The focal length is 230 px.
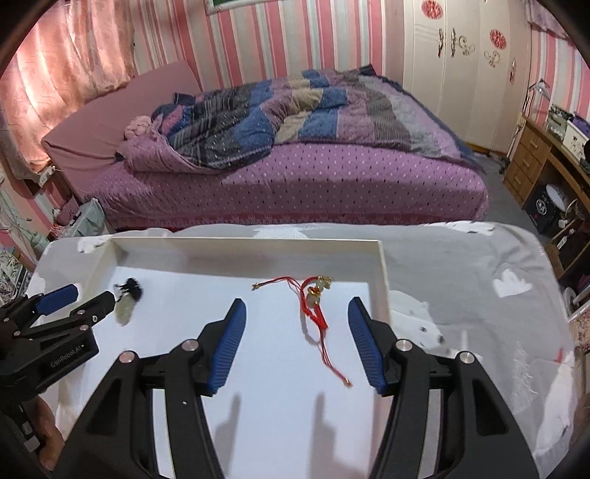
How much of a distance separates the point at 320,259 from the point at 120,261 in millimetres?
265

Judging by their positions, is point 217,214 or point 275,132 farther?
point 217,214

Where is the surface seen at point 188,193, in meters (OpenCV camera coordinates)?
(-0.458, -0.207, 0.880)

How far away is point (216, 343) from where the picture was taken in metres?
0.07

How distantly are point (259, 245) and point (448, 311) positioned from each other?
191 mm

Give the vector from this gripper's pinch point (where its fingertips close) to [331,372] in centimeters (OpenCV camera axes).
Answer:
(2.7, 6.7, 2.8)

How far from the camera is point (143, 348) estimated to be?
17.3cm

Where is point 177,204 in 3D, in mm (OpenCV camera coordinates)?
(-537, -171, 927)

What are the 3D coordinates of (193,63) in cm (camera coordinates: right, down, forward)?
(-120.9, -210.5, 185.6)

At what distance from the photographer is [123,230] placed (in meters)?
1.08

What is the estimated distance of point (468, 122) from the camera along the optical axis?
1.56 meters

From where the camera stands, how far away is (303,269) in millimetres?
209

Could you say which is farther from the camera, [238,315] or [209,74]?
[209,74]

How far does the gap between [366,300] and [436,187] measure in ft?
2.53

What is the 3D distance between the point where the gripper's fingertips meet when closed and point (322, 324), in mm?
66

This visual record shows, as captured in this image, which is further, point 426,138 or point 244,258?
point 426,138

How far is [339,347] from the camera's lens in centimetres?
17.0

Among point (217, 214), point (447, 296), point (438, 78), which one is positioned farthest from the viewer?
point (438, 78)

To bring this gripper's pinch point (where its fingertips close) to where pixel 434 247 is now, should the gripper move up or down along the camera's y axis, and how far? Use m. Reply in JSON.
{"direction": "up", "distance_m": 0.030}

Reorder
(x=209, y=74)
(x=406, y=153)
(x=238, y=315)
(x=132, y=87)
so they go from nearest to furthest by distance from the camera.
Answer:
1. (x=238, y=315)
2. (x=406, y=153)
3. (x=132, y=87)
4. (x=209, y=74)

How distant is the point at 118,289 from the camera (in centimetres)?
21.7

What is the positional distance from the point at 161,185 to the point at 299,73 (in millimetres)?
1973

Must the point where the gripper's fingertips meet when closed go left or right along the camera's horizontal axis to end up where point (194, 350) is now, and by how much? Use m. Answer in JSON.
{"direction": "left", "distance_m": 0.037}

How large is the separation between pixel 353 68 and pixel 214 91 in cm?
153.5

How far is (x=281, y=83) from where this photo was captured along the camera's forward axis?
5.282ft

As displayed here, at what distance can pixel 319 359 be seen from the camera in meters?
0.17

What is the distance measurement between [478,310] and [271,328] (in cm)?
20.5
